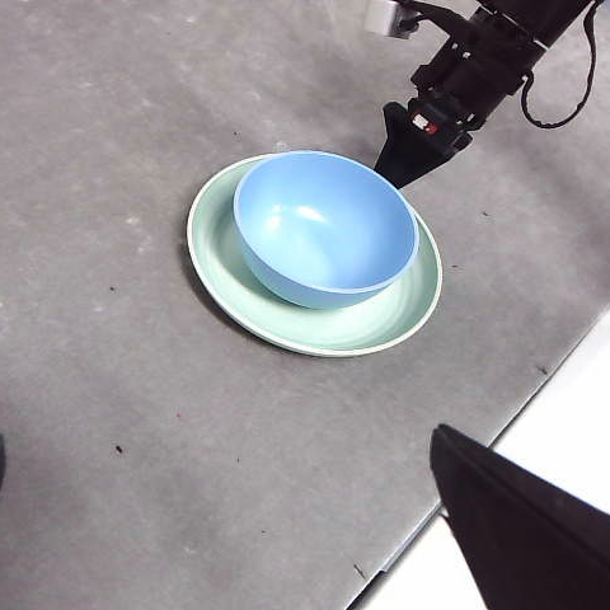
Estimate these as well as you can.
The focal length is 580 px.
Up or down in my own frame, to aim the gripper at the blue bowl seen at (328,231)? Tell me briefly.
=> Move down.
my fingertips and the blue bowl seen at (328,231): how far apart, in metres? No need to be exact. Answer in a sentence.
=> Right now, the blue bowl is 0.37m from the gripper tips.
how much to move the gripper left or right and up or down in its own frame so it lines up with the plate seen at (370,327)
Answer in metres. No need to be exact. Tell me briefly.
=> Go 0.11m to the right and 0.10m down.
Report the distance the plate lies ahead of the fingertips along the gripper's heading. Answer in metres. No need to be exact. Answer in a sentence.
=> The gripper's remaining advance to be level with the plate is 0.29m.
